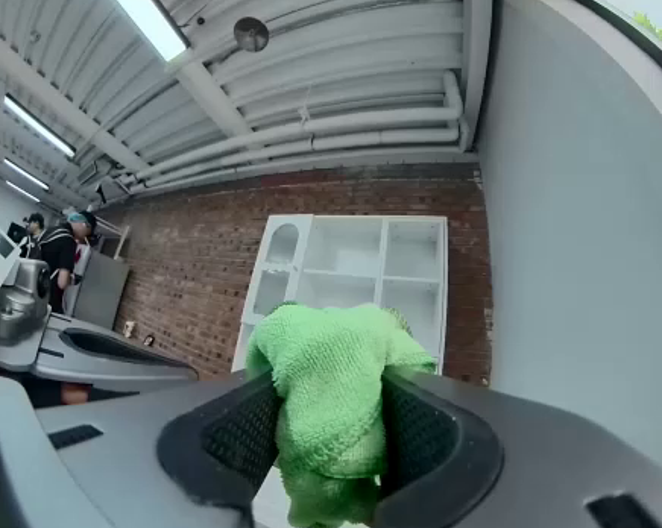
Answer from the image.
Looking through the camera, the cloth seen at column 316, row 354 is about 3 inches away.
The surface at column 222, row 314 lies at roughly 63 inches from the camera.
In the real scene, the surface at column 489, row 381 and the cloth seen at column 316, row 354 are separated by 54 inches, point to point.
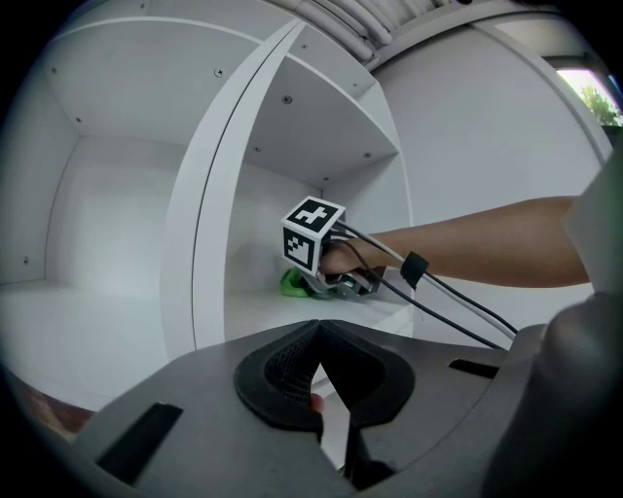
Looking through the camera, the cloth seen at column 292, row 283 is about 12 inches away.
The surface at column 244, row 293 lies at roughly 11 inches from the camera.
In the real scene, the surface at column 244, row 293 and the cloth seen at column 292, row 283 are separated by 4 inches, point to point.
